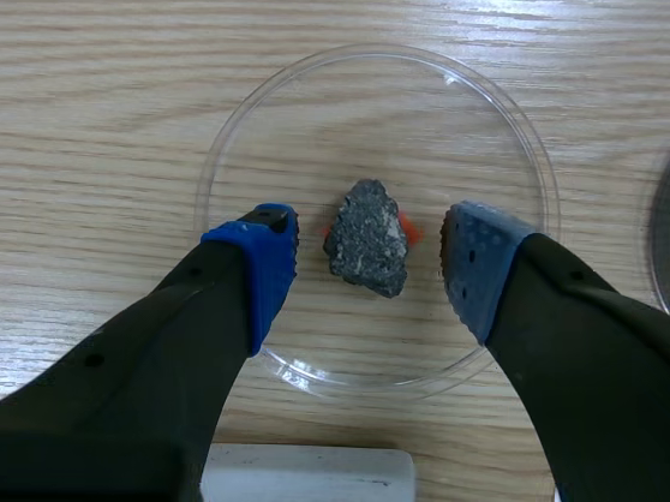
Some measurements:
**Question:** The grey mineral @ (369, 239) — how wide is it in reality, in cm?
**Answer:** roughly 1.9 cm

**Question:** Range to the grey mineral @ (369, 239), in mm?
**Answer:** roughly 108 mm

